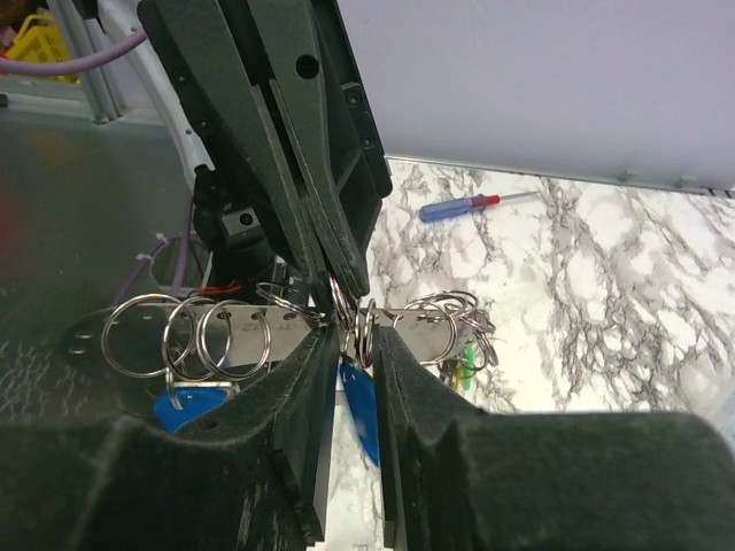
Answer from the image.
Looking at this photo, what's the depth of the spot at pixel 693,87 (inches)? 25.4 in.
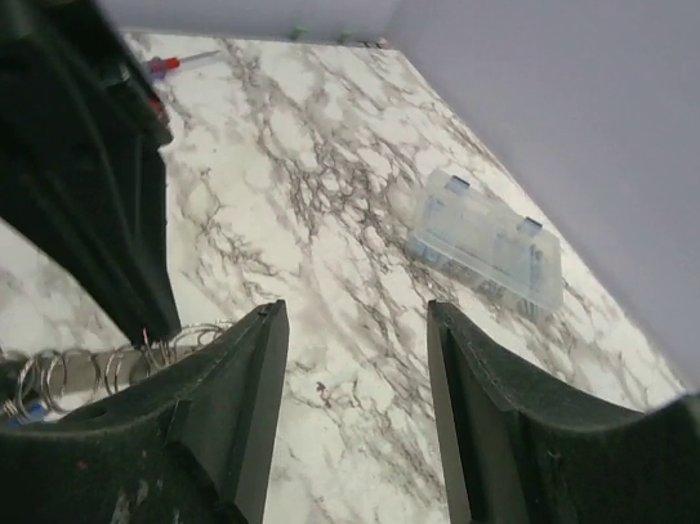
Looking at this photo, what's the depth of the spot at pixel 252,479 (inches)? 4.3 in.
